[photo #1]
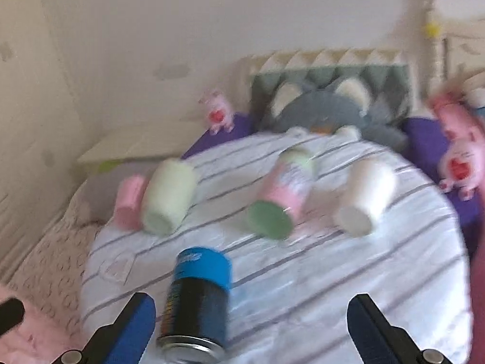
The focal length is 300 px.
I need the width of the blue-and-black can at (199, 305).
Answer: roughly 6.0 cm
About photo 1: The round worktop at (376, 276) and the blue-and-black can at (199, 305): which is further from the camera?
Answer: the round worktop
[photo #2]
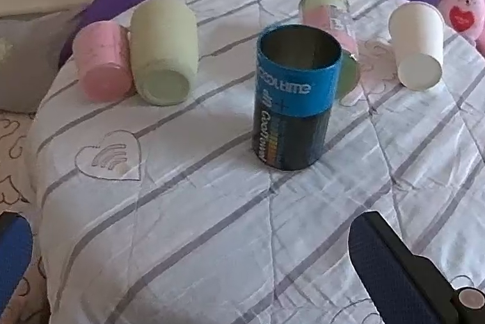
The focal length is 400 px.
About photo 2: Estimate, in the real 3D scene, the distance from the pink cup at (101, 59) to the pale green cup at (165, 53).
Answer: roughly 6.8 cm
